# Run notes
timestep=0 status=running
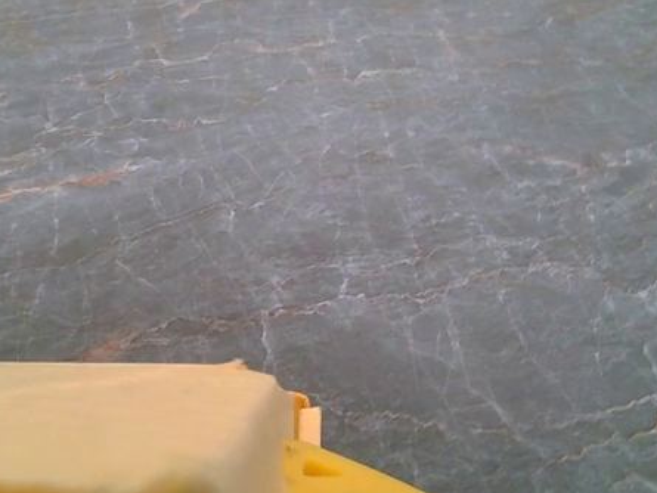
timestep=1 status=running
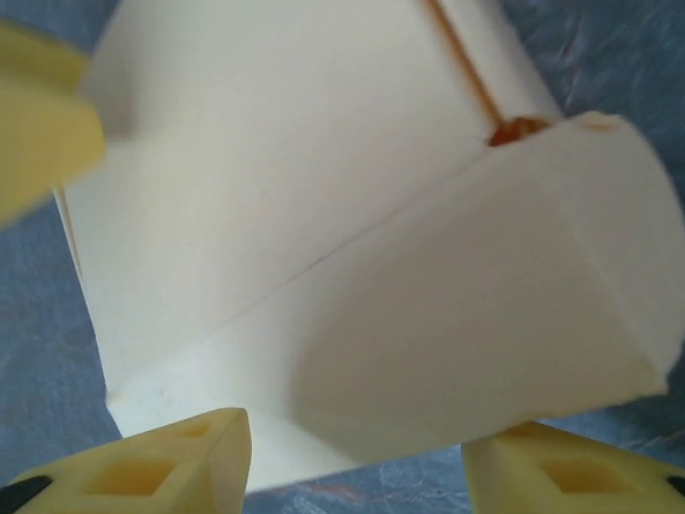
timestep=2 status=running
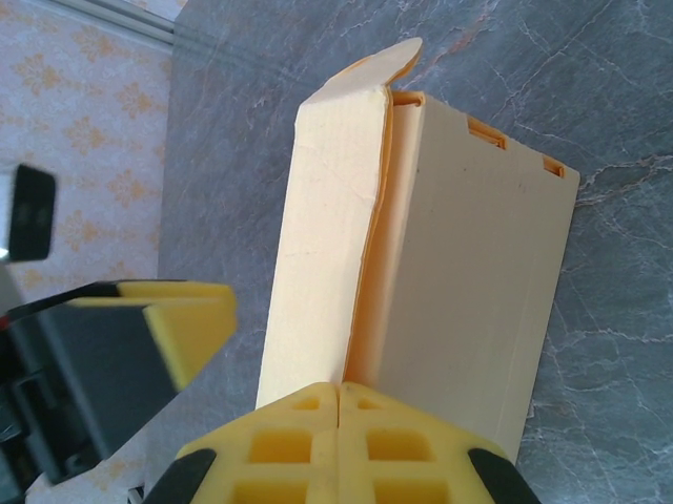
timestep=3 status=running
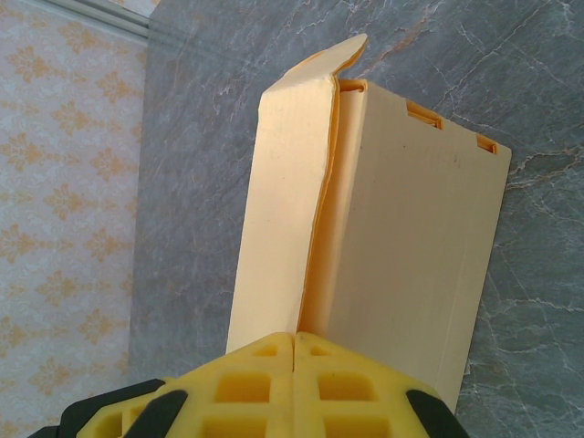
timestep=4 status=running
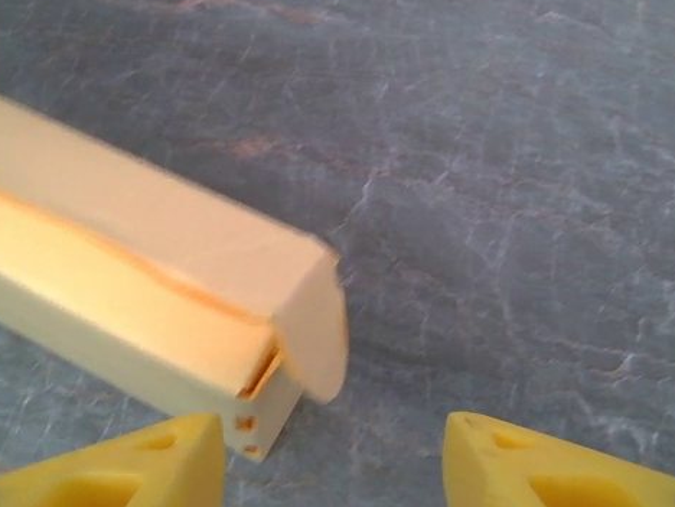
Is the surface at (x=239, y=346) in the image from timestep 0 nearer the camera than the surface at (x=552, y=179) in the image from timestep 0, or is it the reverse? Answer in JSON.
{"result": "surface at (x=239, y=346) in the image from timestep 0"}
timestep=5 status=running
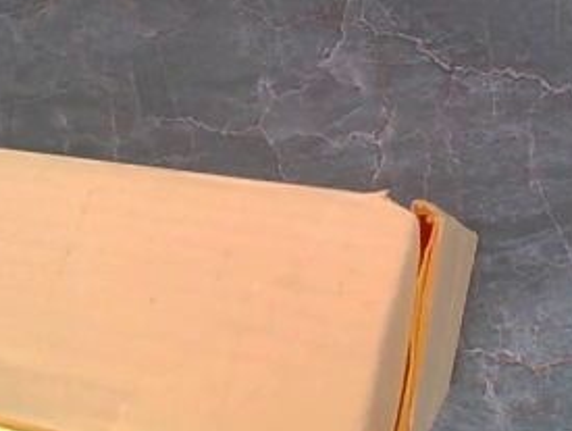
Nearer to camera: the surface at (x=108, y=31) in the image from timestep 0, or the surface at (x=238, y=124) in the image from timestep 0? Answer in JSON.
{"result": "surface at (x=238, y=124) in the image from timestep 0"}
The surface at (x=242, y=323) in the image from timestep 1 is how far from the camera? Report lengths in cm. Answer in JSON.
{"result_cm": 10.8}
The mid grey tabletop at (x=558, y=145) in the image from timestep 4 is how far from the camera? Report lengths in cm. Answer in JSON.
{"result_cm": 29.4}
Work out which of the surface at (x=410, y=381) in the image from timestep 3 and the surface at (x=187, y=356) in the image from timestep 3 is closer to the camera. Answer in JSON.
{"result": "surface at (x=410, y=381) in the image from timestep 3"}
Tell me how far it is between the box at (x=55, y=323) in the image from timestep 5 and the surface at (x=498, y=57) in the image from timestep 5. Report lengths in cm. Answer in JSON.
{"result_cm": 14.6}
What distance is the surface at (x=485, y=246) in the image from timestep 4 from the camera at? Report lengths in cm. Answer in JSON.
{"result_cm": 26.3}
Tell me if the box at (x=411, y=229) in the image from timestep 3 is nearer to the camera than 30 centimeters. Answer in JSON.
{"result": true}
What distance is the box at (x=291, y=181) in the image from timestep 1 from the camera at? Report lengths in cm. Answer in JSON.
{"result_cm": 9.8}
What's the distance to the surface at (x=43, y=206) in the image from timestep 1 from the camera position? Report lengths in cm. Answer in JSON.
{"result_cm": 29.4}
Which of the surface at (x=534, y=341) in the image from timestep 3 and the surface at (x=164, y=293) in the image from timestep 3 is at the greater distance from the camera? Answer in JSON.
{"result": "surface at (x=164, y=293) in the image from timestep 3"}
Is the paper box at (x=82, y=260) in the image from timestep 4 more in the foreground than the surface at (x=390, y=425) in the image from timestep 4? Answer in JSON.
{"result": true}
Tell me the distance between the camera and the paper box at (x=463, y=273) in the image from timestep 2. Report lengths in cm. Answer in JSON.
{"result_cm": 11.1}
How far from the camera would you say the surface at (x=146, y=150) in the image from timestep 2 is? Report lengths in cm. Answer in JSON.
{"result_cm": 65.0}
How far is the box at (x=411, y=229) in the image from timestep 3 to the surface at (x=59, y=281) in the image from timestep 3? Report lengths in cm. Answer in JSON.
{"result_cm": 63.9}
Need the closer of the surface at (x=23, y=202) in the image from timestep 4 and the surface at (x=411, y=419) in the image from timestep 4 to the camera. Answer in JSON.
{"result": "surface at (x=23, y=202) in the image from timestep 4"}
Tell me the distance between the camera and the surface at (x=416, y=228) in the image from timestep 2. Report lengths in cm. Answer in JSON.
{"result_cm": 9.5}
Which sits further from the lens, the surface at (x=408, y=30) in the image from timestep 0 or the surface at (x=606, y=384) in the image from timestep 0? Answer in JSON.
{"result": "surface at (x=408, y=30) in the image from timestep 0"}
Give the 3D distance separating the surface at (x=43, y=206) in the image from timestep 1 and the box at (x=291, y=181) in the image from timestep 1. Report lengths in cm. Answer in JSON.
{"result_cm": 26.8}
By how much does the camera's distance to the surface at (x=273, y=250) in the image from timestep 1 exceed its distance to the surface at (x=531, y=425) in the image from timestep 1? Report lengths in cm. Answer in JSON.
{"result_cm": 2.2}
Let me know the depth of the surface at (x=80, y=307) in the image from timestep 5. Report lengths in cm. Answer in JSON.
{"result_cm": 9.4}
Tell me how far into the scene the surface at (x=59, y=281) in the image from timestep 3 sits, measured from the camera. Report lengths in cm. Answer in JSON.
{"result_cm": 58.0}
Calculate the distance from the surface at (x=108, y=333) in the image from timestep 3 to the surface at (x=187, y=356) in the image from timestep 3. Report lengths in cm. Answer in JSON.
{"result_cm": 31.8}
